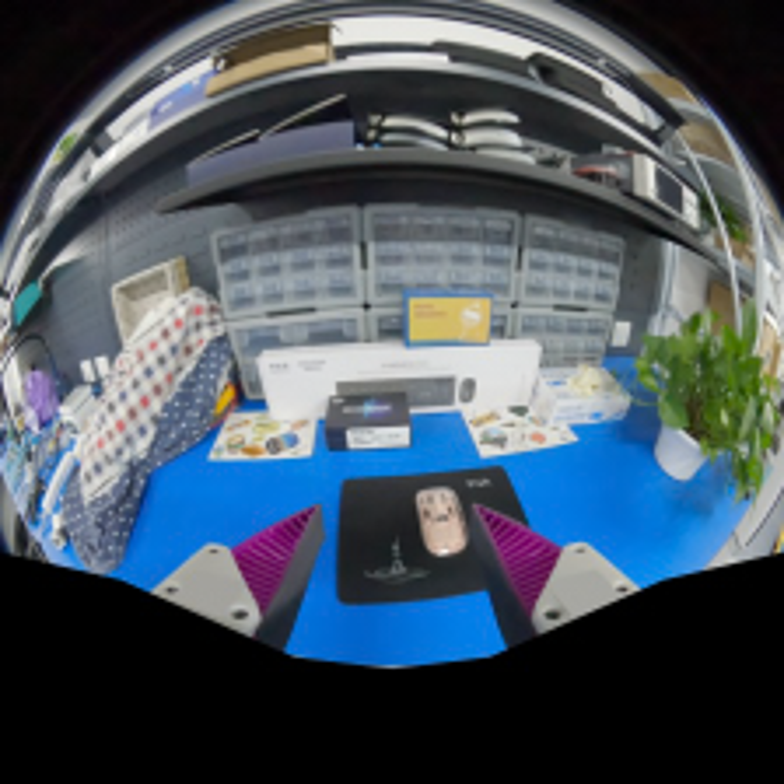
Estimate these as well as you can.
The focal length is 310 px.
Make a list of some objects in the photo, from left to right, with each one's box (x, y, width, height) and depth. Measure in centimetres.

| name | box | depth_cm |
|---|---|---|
| sticker sheet | [210, 413, 105, 49] | 55.7 |
| clear plastic drawer cabinet | [214, 206, 150, 112] | 50.3 |
| clear plastic drawer cabinet | [228, 308, 136, 91] | 56.9 |
| cardboard box | [256, 340, 286, 80] | 56.2 |
| small black box | [326, 392, 84, 60] | 50.6 |
| black mouse pad | [336, 466, 192, 140] | 34.8 |
| clear plastic drawer cabinet | [364, 206, 154, 98] | 49.5 |
| clear plastic drawer cabinet | [368, 304, 146, 39] | 56.7 |
| yellow box | [402, 290, 92, 56] | 50.0 |
| pink computer mouse | [416, 486, 53, 70] | 36.3 |
| sticker sheet | [462, 406, 116, 52] | 55.1 |
| clear plastic drawer cabinet | [514, 308, 98, 60] | 60.8 |
| clear plastic drawer cabinet | [518, 217, 108, 95] | 51.5 |
| cardboard box | [528, 368, 102, 59] | 53.3 |

